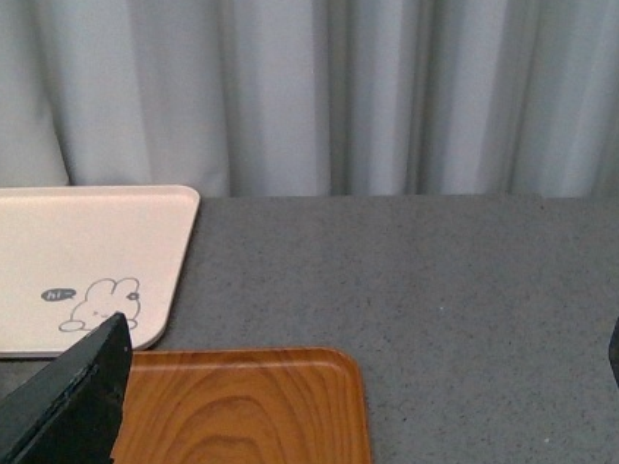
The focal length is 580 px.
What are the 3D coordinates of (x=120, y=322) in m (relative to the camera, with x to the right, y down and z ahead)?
(-0.031, 0.015, 0.098)

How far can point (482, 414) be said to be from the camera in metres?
0.44

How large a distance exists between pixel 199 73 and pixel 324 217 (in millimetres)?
214

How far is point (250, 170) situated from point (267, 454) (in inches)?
15.10

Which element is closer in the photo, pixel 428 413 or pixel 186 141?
pixel 428 413

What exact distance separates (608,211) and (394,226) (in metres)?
0.26

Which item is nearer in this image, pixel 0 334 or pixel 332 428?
pixel 332 428

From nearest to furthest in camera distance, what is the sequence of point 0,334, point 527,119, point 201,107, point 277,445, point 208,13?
point 277,445
point 0,334
point 208,13
point 201,107
point 527,119

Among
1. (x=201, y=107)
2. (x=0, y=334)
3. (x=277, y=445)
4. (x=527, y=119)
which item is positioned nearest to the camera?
(x=277, y=445)

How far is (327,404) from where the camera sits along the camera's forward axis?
44.1cm

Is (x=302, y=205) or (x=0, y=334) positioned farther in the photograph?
(x=302, y=205)

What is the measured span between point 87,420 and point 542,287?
0.54m

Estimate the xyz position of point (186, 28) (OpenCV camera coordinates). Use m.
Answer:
(-0.129, -0.213, 0.597)

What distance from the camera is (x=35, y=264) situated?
60.0 centimetres

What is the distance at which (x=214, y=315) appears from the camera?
1.747 ft

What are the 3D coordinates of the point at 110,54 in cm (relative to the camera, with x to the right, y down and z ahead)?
(-21.0, -18.7, 60.4)

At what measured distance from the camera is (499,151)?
70.0cm

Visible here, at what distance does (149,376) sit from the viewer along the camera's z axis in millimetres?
468

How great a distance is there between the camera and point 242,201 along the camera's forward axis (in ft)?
2.34

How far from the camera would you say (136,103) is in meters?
0.64

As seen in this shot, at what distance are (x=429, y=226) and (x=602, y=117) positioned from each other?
23.6 centimetres

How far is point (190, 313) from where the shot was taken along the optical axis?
0.54 metres

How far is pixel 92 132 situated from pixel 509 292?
1.586 ft
